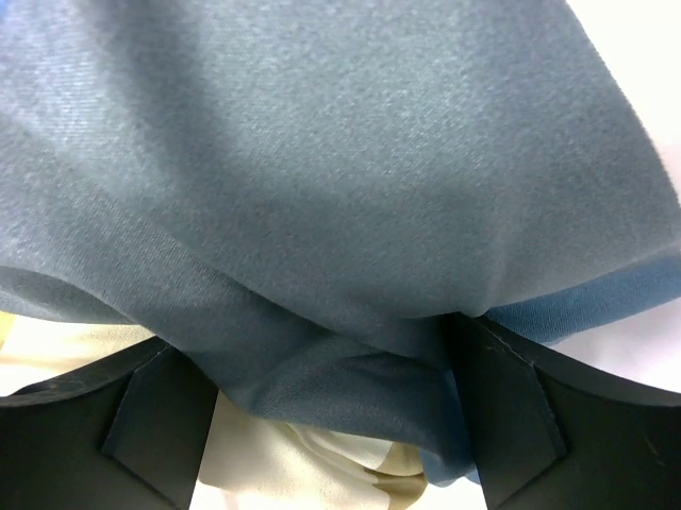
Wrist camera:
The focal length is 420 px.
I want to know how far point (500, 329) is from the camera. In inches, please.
4.1 in from the camera.
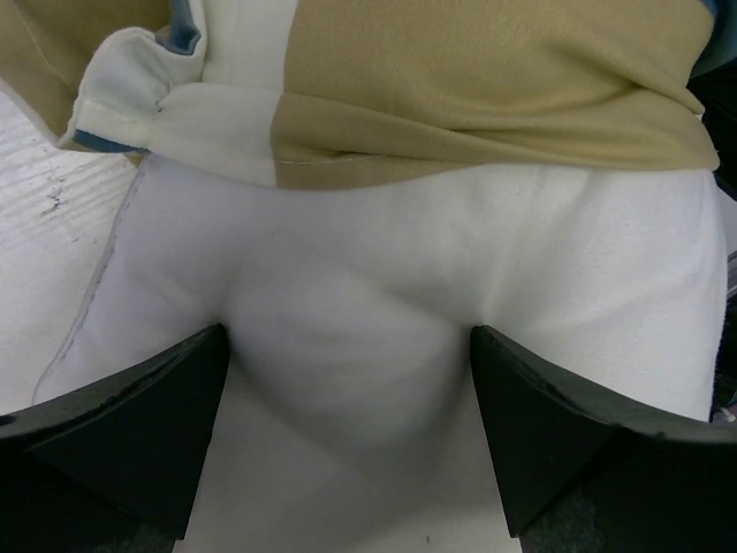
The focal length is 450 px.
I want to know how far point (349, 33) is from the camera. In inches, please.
5.4 in from the camera.
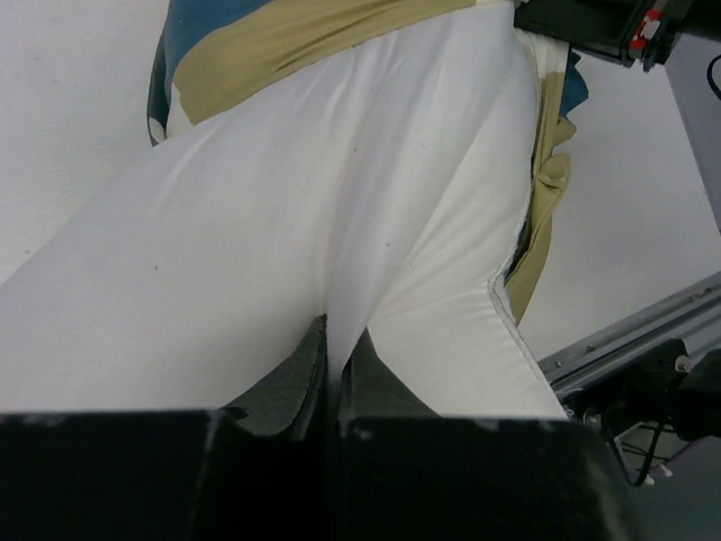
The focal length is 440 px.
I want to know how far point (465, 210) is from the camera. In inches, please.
7.1 in from the camera.
